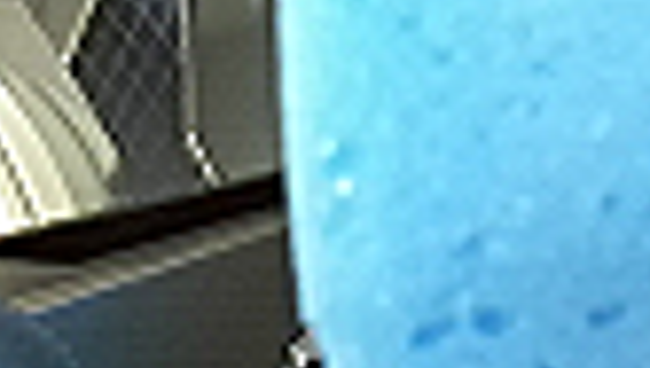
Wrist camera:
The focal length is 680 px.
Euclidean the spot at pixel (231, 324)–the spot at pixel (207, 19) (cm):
50.5
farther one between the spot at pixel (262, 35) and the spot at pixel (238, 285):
spot at pixel (262, 35)
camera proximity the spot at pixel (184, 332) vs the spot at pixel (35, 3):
spot at pixel (184, 332)
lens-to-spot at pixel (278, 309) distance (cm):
19.2
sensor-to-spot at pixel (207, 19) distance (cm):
64.0
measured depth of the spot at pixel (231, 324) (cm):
18.0
